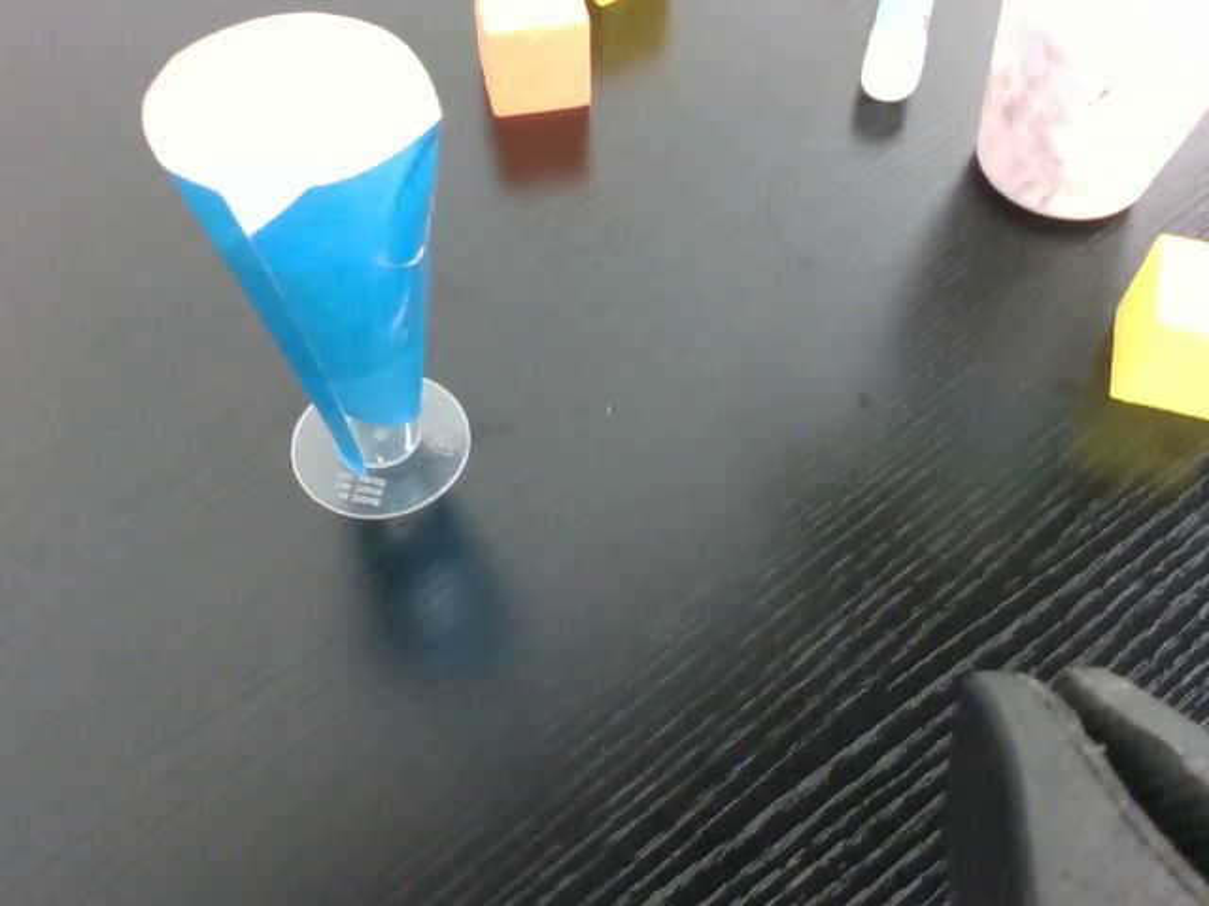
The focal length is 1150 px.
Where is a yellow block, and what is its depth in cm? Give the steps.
Pixel: (1160, 331)
Edges: (1158, 238), (1158, 408)
Span in pixels = 408 - 238 = 170 px
Physical span ≈ 5.0 cm
Depth = focal length · physical span / span in pixels = 1150 · 5.0 / 170 = 33.8 cm
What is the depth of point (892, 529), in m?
0.320
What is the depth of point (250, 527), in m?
0.319
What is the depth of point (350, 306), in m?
0.251
